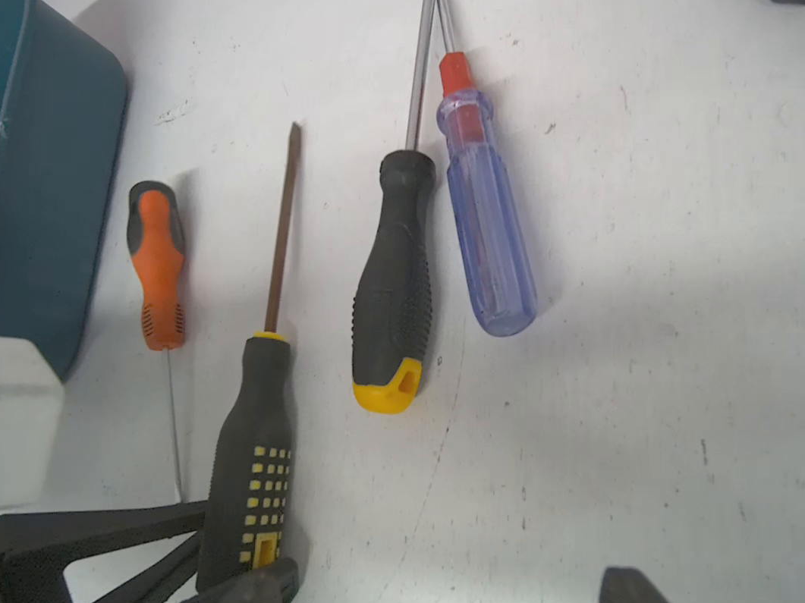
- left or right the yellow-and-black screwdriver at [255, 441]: left
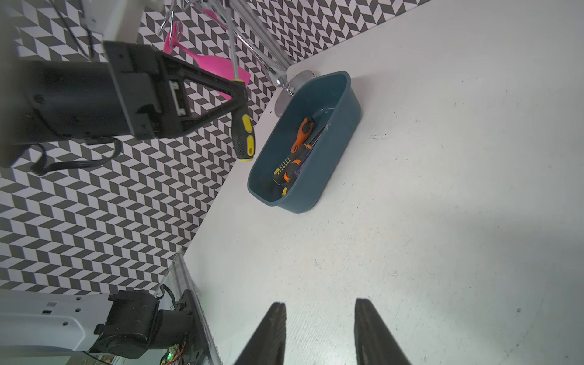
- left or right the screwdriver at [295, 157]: left
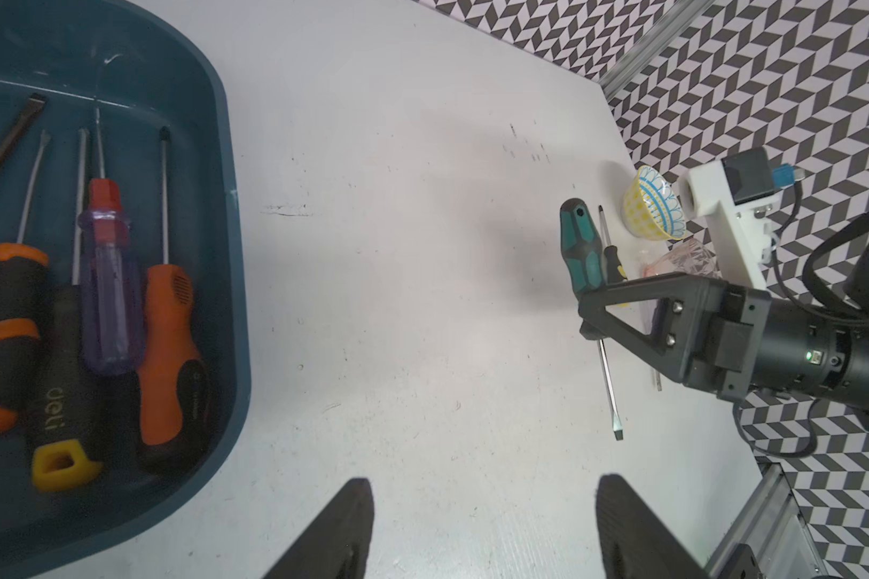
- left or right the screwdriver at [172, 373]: left
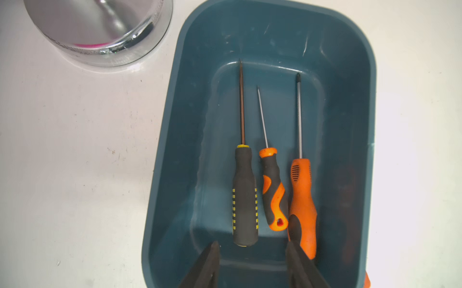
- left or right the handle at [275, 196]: right
